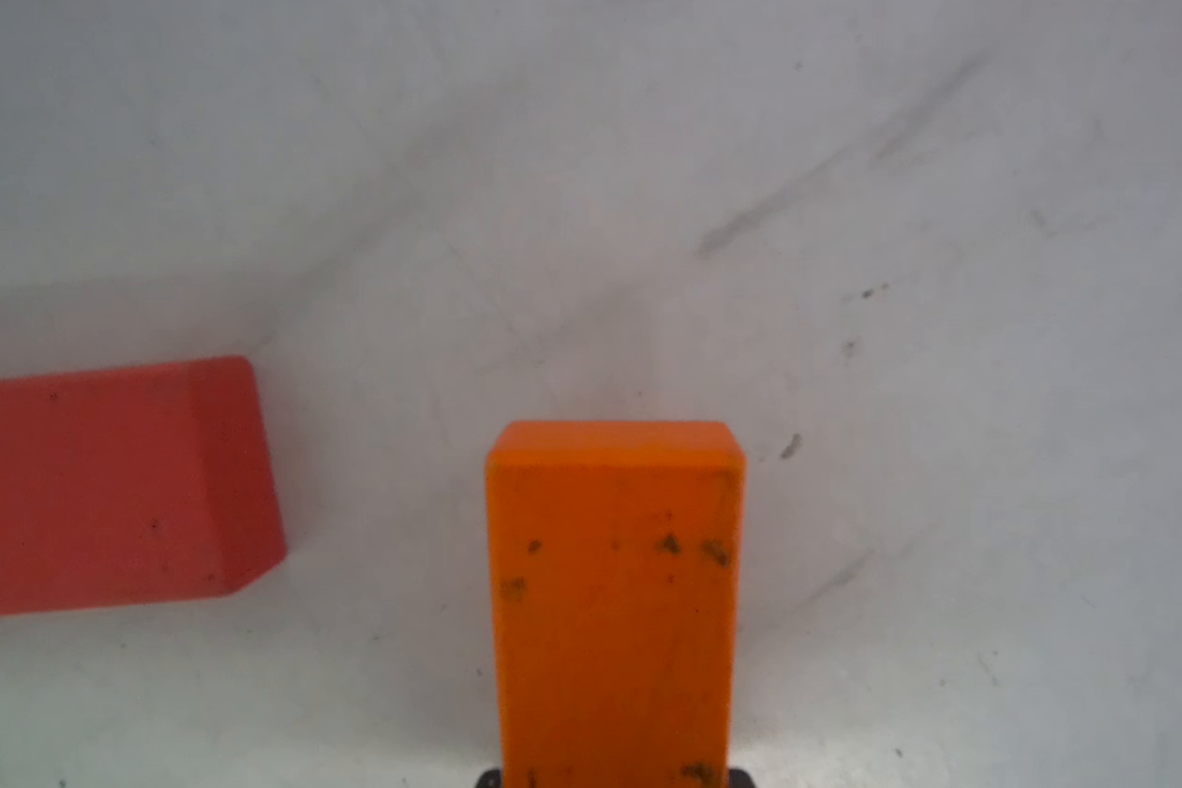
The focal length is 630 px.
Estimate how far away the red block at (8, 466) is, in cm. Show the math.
Physical size: about 2.8 cm
Endpoints: (0, 380), (23, 613)
Apparent size = sqrt((23 - 0)^2 + (613 - 380)^2) = 234 px
Depth = focal length * physical size / apparent size = 630 * 2.8 / 234 = 7.5 cm
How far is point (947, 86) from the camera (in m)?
0.08
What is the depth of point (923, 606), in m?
0.10
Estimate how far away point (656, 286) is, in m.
0.09
